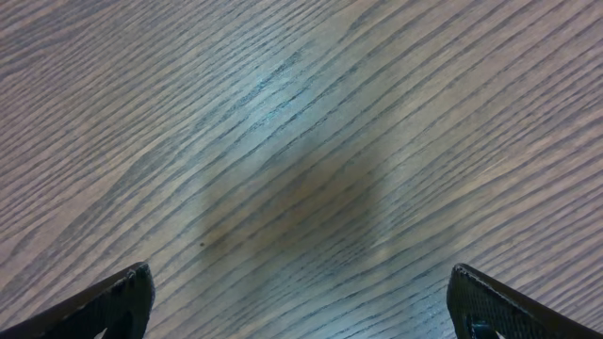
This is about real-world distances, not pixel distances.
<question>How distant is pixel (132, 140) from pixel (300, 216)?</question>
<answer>10.6 centimeters</answer>
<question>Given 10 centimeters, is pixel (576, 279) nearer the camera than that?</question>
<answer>no</answer>
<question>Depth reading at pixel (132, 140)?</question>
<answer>17.6 centimeters</answer>
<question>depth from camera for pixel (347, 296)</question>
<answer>18.1 centimeters</answer>
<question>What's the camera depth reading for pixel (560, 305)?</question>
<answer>18.0 centimeters</answer>
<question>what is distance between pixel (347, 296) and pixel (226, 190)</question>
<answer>9.5 centimeters</answer>
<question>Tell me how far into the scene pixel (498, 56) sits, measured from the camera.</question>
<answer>17.1 centimeters</answer>
